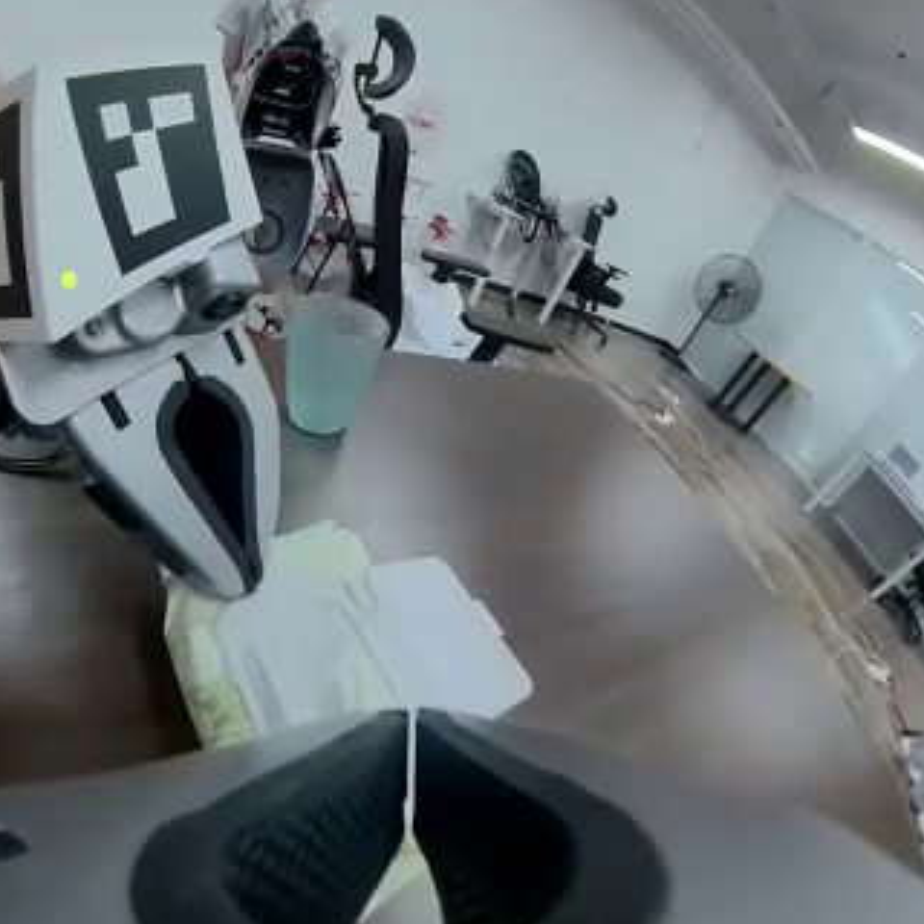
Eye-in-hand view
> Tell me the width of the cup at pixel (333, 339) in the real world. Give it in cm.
7.1 cm wide.
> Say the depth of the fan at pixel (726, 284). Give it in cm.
Looks like 405.2 cm.
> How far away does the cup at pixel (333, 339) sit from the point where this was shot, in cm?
Around 30.9 cm.
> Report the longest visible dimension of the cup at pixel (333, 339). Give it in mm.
It measures roughly 110 mm.
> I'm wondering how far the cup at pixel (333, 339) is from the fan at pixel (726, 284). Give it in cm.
About 573.5 cm apart.
